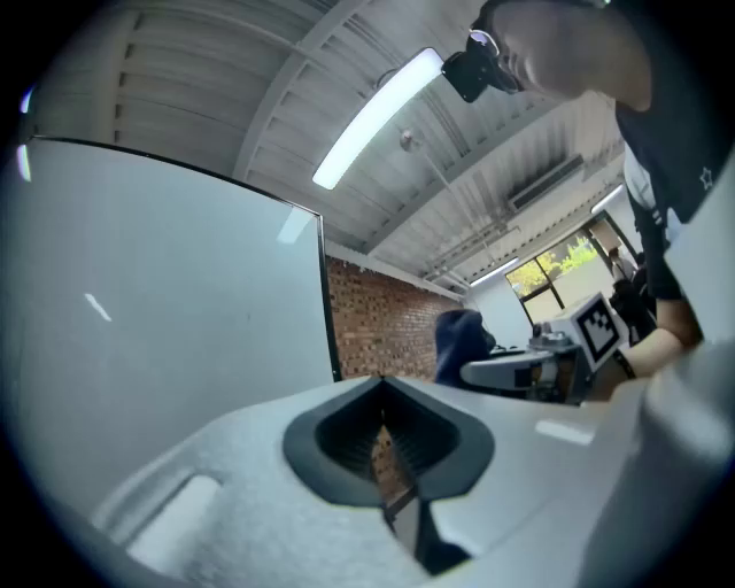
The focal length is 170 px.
In camera coordinates, the spot at pixel (494,291) has a depth of 3.84 m.
From the viewpoint of this photo, the spot at pixel (415,242) is 2.54 m away.
Between the spot at pixel (418,298) and the spot at pixel (365,242), the one more in the foreground is the spot at pixel (365,242).
The range from the camera to the spot at pixel (511,262) is 3.49 m.
Comparing the spot at pixel (271,154) with the spot at pixel (492,301), the object at greater depth is the spot at pixel (492,301).
The estimated distance from the spot at pixel (415,242) to the spot at pixel (271,154) is 2.09 m.
